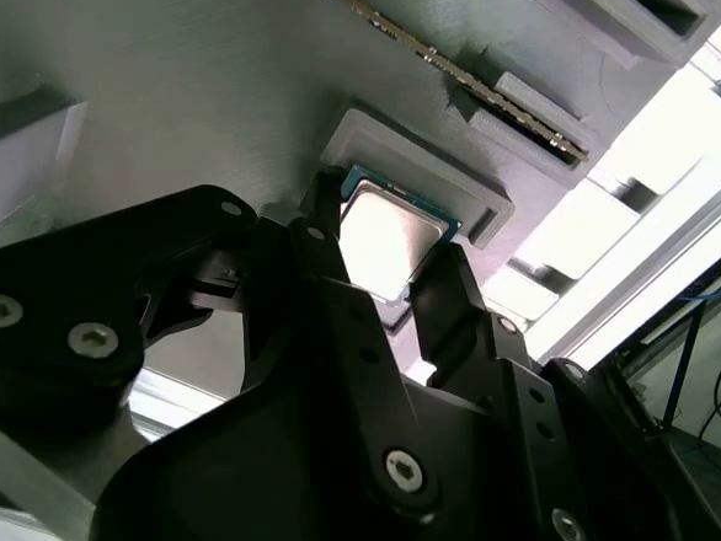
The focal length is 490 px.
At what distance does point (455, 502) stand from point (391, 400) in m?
0.017

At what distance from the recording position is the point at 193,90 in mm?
139

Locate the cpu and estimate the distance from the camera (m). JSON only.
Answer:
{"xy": [386, 235], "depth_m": 0.147}

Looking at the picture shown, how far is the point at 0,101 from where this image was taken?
14.1 cm

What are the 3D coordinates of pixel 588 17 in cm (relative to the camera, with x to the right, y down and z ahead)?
(5.8, -6.4, 12.3)

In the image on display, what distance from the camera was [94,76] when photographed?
137mm

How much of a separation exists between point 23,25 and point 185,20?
4.5 centimetres

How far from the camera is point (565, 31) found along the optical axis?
0.426 feet

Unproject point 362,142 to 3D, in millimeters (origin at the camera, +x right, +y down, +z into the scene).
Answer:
(0, -36, 137)

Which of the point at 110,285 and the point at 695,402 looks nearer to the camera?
the point at 110,285

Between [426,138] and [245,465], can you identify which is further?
[426,138]

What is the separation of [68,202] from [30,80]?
0.039 meters

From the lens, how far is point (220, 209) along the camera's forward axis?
108 millimetres

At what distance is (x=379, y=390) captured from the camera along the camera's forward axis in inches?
2.97

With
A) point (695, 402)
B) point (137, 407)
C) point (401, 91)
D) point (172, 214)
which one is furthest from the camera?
point (695, 402)

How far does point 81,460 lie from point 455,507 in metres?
0.050

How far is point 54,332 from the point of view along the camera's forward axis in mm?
65

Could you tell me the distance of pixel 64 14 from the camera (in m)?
0.128
